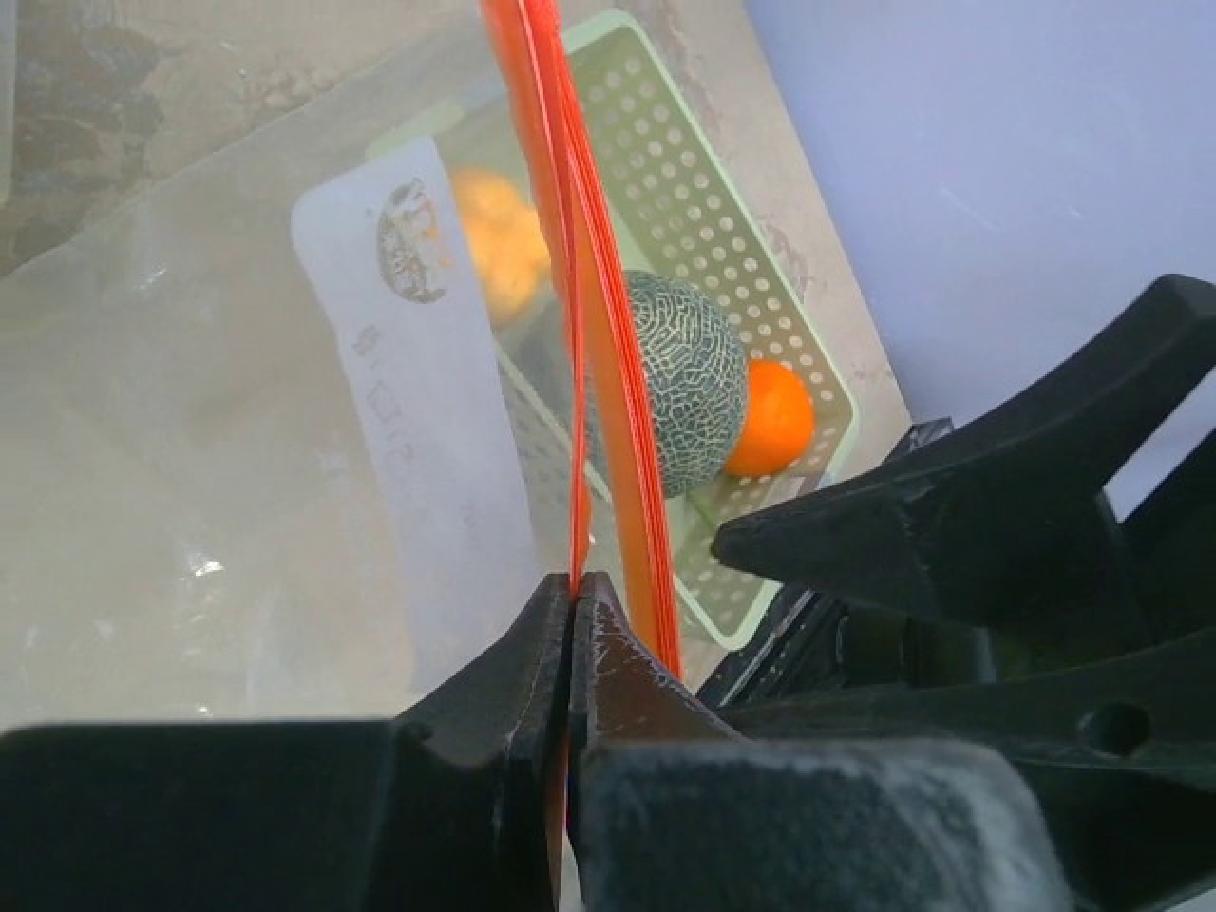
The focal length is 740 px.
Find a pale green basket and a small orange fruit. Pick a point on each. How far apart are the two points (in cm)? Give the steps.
Pale green basket: at (681, 219), depth ~ 46.3 cm
Small orange fruit: at (779, 426), depth ~ 45.3 cm
Difference across the image ~ 14.3 cm
Depth difference = 46.3 - 45.3 = 1.0 cm
Straight-line distance = sqrt(difference across the image**2 + depth difference**2) = sqrt(14.3**2 + 1.0**2) = 14.3 cm
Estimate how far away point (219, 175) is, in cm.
32.8
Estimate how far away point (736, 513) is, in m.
0.475
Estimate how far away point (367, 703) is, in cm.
34.0
